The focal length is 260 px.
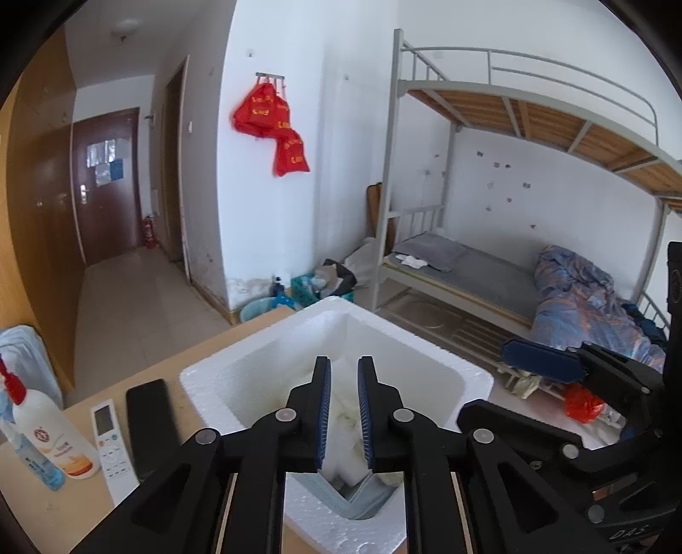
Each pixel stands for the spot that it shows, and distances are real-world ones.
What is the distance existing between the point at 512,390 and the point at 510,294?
554 mm

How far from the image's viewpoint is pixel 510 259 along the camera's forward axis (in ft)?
5.885

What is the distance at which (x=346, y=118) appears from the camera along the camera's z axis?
1655 mm

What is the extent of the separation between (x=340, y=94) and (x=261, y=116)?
80.1 cm

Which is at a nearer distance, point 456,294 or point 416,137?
point 456,294

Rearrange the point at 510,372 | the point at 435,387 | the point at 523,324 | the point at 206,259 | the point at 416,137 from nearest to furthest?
the point at 435,387, the point at 523,324, the point at 510,372, the point at 206,259, the point at 416,137

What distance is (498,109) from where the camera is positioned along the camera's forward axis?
0.953 metres

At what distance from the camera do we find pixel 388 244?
2224 mm

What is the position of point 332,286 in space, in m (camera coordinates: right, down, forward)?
(-0.070, -0.072, 1.843)

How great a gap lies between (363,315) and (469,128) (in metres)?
2.179

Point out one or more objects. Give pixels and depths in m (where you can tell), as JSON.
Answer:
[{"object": "white foam box", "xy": [473, 379], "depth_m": 0.180}, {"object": "remote", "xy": [112, 443]}, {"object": "wooden table", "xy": [205, 354]}]

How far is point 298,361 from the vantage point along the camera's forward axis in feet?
0.788

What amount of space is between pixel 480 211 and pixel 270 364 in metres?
2.146

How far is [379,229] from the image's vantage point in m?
1.417

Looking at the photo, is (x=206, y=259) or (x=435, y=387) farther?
(x=206, y=259)

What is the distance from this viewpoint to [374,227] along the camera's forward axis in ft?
7.712

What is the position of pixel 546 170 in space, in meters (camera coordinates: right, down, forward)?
(1.523, -0.946, 1.343)

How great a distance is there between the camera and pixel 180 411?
0.292 meters
